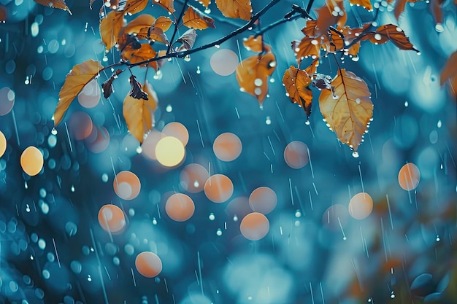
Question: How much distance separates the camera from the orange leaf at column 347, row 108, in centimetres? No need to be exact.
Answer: 54 cm

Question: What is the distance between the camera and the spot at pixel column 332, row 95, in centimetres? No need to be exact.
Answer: 54 cm

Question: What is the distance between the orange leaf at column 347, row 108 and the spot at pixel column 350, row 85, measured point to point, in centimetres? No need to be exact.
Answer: 2 cm

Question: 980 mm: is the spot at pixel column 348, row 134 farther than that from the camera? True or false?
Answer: false

